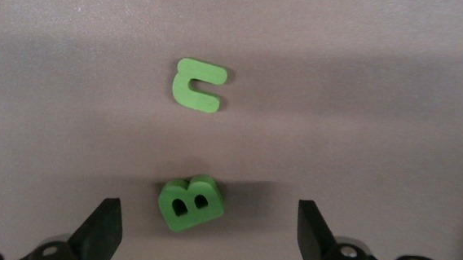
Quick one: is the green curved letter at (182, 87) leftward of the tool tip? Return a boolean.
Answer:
true
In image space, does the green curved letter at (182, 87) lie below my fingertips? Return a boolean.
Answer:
false
